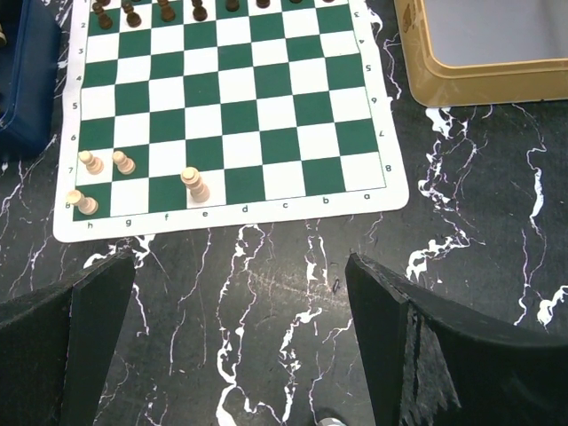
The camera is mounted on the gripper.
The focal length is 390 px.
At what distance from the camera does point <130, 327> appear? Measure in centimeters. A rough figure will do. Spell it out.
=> thirty-two centimetres
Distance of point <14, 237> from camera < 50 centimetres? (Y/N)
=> Y
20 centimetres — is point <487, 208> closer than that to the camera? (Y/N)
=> N
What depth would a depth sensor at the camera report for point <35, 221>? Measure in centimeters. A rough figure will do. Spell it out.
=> thirty-five centimetres
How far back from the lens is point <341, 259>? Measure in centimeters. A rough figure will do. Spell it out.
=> thirty-four centimetres
